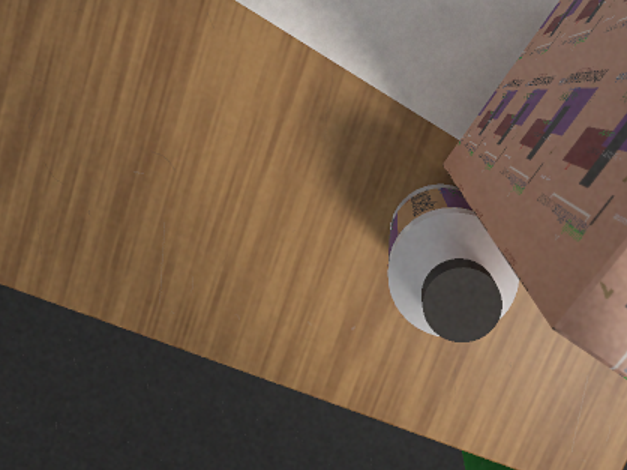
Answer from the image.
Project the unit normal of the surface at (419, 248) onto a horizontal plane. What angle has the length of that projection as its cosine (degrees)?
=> 33 deg.
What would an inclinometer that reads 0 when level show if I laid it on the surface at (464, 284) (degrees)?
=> 0 deg.
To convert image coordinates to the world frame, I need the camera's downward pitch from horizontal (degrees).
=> 75 deg.
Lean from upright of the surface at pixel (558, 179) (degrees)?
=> 0 deg.
